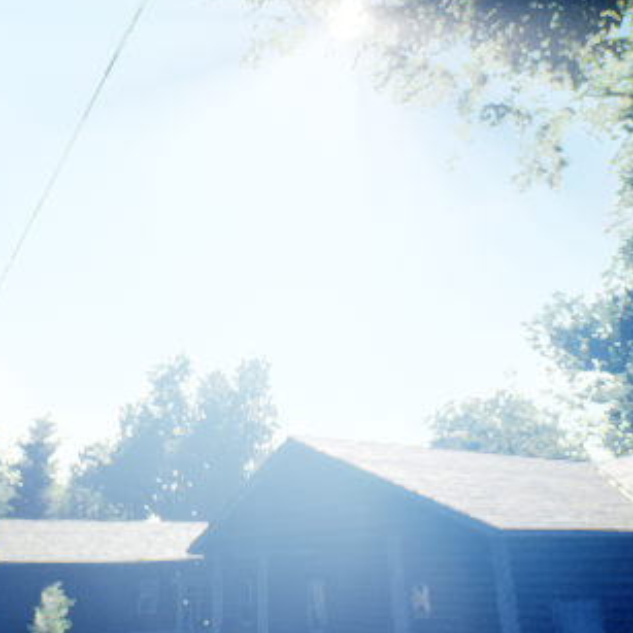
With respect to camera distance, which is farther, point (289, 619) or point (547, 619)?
point (289, 619)

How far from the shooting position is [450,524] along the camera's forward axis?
1153 centimetres

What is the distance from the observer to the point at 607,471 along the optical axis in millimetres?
18734

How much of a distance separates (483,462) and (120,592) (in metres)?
25.1

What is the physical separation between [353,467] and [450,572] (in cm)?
688

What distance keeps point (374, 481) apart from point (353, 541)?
9.88 ft

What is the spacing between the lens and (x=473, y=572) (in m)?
17.3

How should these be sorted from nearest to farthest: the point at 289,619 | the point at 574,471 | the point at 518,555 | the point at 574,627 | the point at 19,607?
1. the point at 574,627
2. the point at 518,555
3. the point at 574,471
4. the point at 289,619
5. the point at 19,607

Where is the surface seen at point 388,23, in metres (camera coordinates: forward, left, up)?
(12.57, -1.34, 5.63)

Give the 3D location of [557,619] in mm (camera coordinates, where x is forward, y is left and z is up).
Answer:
(15305, -5254, -6680)

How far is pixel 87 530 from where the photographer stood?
1463 inches

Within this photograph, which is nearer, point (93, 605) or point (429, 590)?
point (429, 590)

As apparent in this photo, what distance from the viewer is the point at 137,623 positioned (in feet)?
112

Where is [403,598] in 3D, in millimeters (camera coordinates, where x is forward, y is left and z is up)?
(12361, -1514, -5119)

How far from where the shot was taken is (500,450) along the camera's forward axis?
3010 inches

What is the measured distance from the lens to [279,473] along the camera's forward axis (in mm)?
16259

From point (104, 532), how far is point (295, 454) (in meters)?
26.1

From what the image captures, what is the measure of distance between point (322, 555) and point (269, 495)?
23.7ft

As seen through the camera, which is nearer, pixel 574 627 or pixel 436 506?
pixel 436 506

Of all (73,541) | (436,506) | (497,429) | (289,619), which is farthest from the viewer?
(497,429)

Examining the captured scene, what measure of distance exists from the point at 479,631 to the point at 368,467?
6982 mm

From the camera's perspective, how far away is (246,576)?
2658cm

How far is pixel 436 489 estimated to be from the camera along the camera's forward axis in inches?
469
